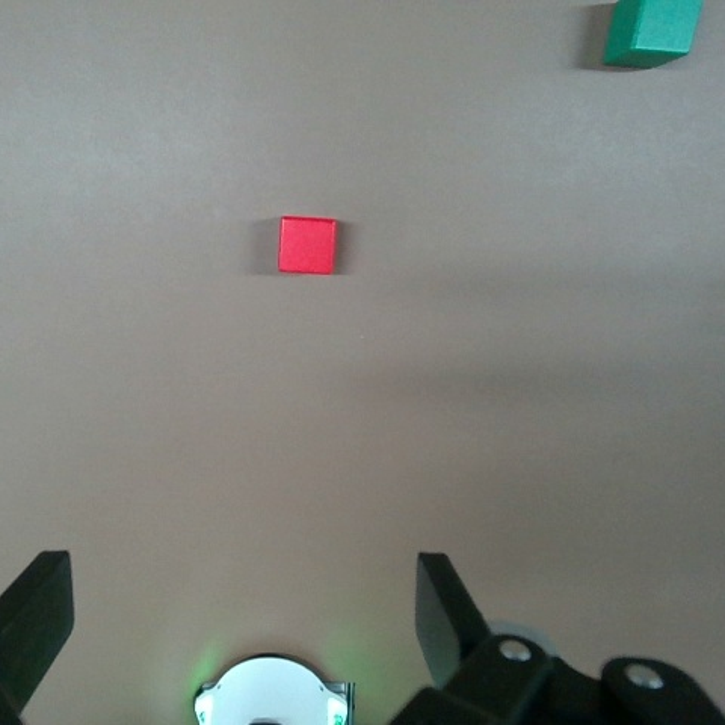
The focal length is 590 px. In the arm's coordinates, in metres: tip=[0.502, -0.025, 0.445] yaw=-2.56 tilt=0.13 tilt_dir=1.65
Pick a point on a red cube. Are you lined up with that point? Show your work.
Red cube: at (307, 245)
Going straight down, the gripper lands at: (299, 340)
Offset right in the image ≈ 0.010 m
Offset up in the image ≈ 0.097 m
Image right, in the arm's axes = (cos(yaw), sin(yaw)) = (cos(-2.56), sin(-2.56)) = (-0.836, -0.549)
Image up, in the arm's axes = (-sin(yaw), cos(yaw)) = (0.549, -0.836)
Move = offset right · image right + offset up · image up = 0.010 · (-0.836, -0.549) + 0.097 · (0.549, -0.836) = (0.045, -0.087) m
Goal = tip + move = (0.502, -0.025) + (0.045, -0.087) = (0.547, -0.112) m
Length of the move = √(0.045² + (-0.087)²) = 0.098 m
Lined up (within 0.02 m)? 0.098 ≥ 0.02, so no
